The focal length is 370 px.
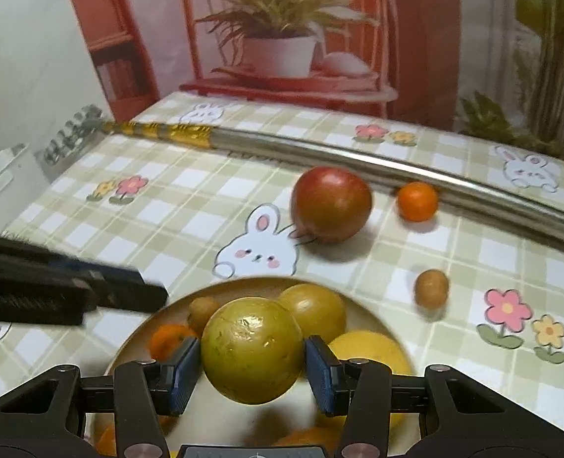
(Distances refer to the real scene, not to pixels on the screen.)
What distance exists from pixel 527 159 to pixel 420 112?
0.926ft

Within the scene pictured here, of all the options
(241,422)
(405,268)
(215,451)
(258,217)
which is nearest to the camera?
(215,451)

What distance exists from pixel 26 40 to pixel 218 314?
4.742 ft

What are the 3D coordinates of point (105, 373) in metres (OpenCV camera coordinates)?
(-0.123, 0.100, 0.225)

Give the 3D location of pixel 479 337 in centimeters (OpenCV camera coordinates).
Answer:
(14.1, 7.3, 22.8)

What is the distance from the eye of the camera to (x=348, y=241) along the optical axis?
0.31 meters

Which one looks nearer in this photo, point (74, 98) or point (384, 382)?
point (384, 382)

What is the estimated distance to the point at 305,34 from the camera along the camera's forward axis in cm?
61.3

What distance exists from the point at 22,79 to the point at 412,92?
1.34m

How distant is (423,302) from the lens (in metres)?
0.24

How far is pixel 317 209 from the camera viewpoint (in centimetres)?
28.4

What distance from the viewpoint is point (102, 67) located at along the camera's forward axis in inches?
31.60

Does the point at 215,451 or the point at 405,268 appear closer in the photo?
the point at 215,451

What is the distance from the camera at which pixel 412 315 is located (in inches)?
9.87

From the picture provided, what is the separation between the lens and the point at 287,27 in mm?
613

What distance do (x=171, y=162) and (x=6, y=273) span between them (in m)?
0.35

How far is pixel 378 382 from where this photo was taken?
84 millimetres

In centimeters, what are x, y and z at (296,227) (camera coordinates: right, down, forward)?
(1.2, -0.2, 31.3)

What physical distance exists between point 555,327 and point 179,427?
281 millimetres

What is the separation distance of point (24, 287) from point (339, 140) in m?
0.39

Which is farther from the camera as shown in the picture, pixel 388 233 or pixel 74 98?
pixel 74 98

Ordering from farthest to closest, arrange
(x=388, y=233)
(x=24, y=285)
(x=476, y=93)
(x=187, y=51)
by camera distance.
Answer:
1. (x=187, y=51)
2. (x=476, y=93)
3. (x=388, y=233)
4. (x=24, y=285)

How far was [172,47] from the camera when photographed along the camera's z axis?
2.359 ft
